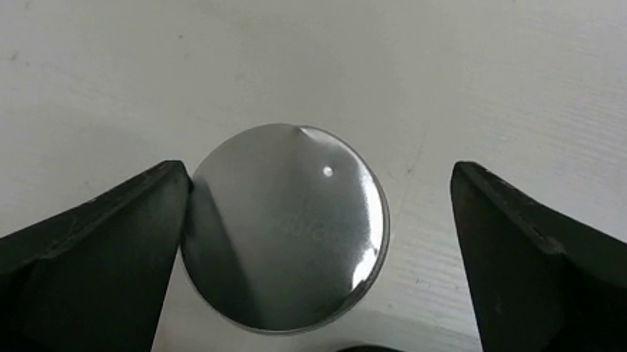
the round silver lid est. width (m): 0.05
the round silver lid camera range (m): 0.15
